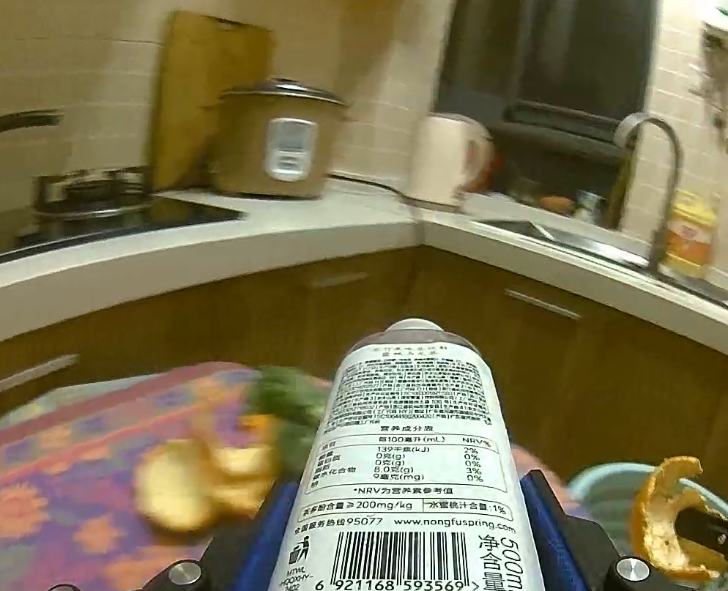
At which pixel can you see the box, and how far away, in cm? box not visible
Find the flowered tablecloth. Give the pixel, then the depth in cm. (45, 472), 26.2 centimeters
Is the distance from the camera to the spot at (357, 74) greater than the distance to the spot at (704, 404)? yes
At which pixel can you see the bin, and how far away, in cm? (602, 480), 42.0 centimeters
